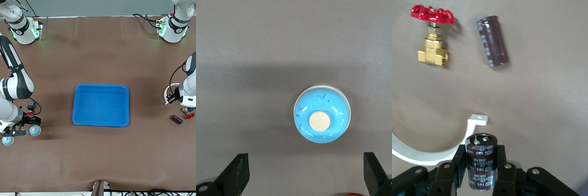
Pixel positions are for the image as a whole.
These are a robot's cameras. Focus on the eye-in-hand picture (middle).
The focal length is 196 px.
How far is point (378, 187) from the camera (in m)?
0.112
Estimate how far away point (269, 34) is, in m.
0.225
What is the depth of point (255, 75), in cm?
23.0
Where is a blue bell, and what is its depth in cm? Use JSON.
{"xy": [322, 115], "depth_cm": 18.6}
